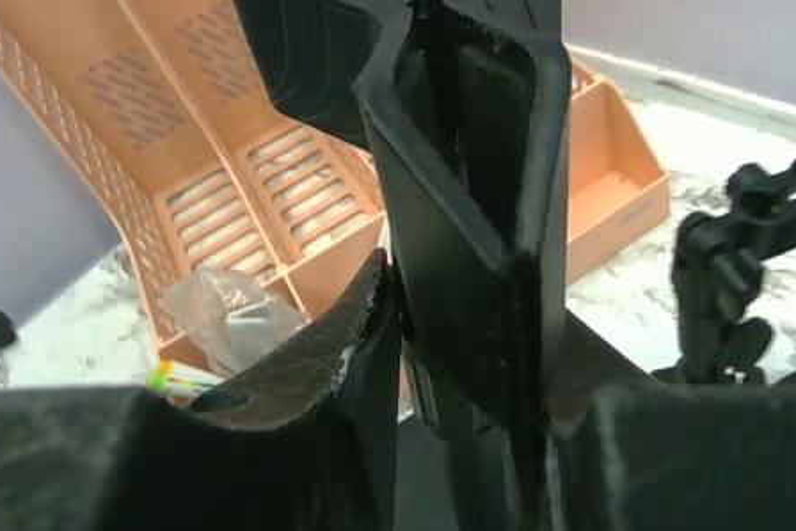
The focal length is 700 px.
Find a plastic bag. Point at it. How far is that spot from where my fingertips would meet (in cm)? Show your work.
Where the fingertips would meet: pixel (465, 267), depth ≈ 14.9 cm
Plastic bag: pixel (221, 308), depth ≈ 33.0 cm
Ahead = object depth − fingertip depth = 33.0 − 14.9 = 18.1 cm
Right of the fingertips ≈ -12.3 cm
Down from the fingertips ≈ 4.4 cm
Straight-line distance = √(ahead² + right² + down²) = √(18.1² + (-12.3)² + 4.4²) = 22.3 cm
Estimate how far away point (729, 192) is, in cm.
25.5
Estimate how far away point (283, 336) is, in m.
0.347
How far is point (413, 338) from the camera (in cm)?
11.6
